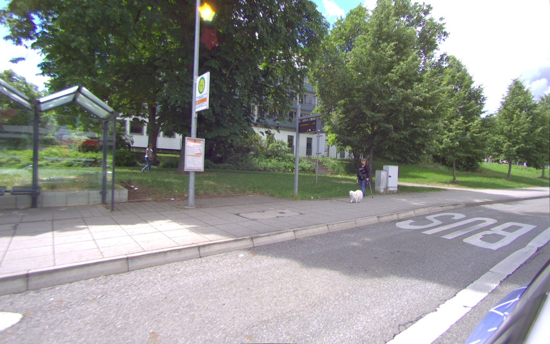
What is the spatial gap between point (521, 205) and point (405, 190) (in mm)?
4445

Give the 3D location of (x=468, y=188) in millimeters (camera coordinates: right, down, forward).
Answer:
(11716, 1143, 16929)

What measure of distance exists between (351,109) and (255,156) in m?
12.1

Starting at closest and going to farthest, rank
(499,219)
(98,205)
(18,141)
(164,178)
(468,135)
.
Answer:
(98,205)
(499,219)
(164,178)
(468,135)
(18,141)

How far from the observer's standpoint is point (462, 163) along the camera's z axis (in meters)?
31.4

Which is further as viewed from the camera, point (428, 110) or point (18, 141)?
point (18, 141)

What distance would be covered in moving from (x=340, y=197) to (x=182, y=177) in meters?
6.62

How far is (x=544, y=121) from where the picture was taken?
79.9 feet

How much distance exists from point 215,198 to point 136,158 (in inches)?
717

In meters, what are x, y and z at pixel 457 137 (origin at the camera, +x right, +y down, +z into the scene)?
(13.46, -2.20, 20.61)

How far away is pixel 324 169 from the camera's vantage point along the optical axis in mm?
29543

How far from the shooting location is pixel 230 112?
14.3 meters

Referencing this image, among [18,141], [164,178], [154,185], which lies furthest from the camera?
[18,141]

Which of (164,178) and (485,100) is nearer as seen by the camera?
(164,178)

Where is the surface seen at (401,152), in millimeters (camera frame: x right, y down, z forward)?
(7168, -888, 15685)

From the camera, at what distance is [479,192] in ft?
49.1

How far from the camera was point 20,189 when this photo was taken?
23.4 ft

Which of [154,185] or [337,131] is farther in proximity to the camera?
[337,131]

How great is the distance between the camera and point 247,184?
477 inches

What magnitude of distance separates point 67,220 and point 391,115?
15841 mm

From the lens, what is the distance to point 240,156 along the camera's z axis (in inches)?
1010

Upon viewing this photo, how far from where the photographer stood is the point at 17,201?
22.8 ft

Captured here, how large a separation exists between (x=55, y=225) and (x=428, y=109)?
14.7m
